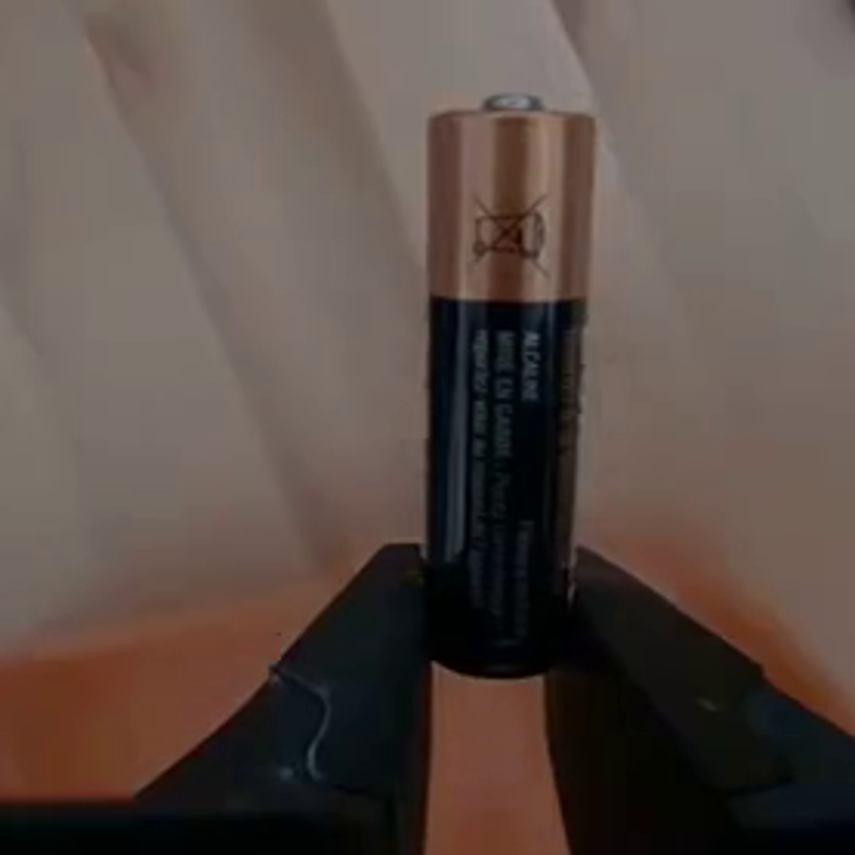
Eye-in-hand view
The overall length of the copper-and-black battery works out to 1.9 inches.
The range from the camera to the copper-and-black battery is 3.3 inches.
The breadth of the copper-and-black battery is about 0.5 inches.
